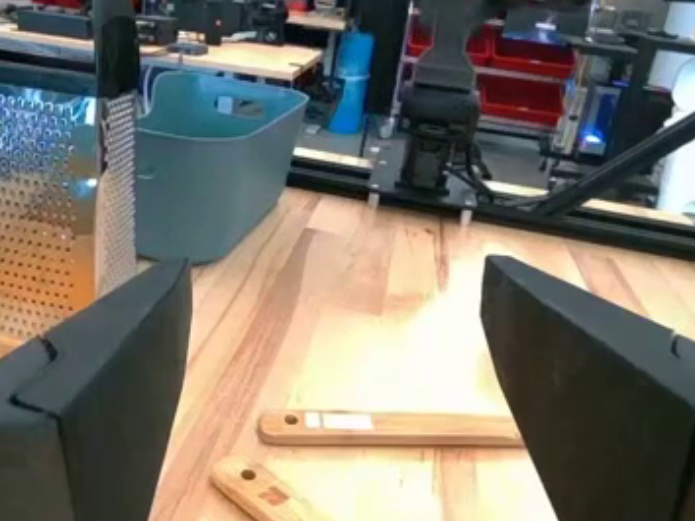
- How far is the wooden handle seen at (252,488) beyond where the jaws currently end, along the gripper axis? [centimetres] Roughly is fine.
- 15 cm
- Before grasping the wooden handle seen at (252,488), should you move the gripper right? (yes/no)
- no
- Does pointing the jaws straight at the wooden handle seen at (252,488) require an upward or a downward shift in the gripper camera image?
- down
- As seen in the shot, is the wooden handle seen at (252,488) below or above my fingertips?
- below
